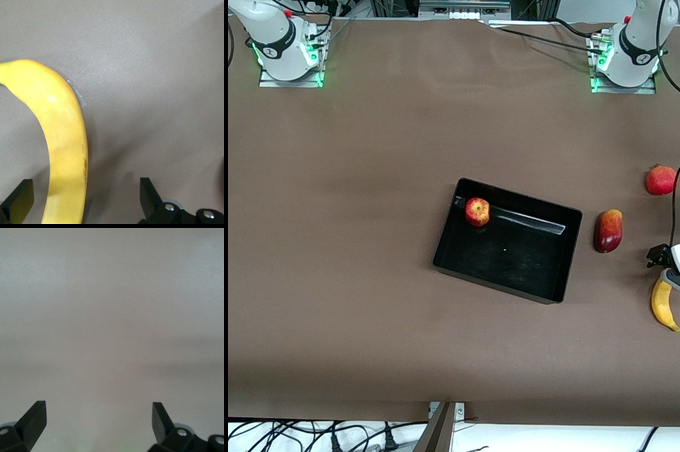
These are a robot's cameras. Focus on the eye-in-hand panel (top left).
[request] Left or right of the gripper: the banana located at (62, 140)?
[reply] left
